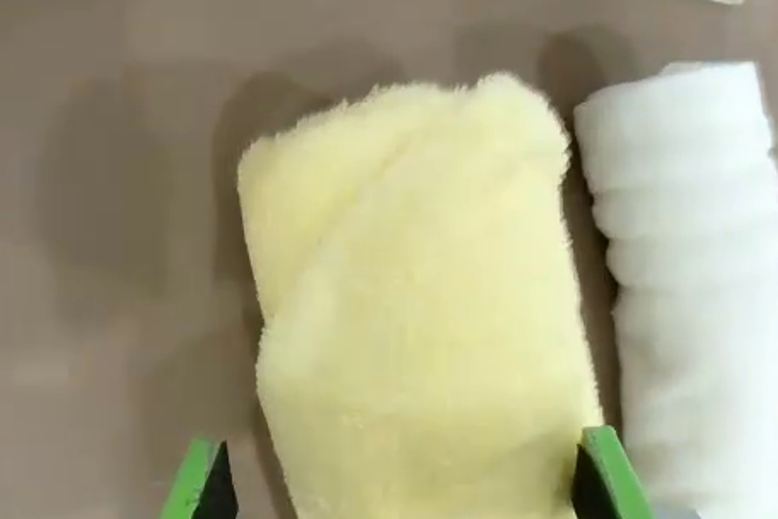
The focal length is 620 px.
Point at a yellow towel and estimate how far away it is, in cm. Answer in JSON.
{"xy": [413, 285], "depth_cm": 12.6}
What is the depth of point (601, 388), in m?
0.262
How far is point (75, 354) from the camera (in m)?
0.143
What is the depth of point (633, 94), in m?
0.204
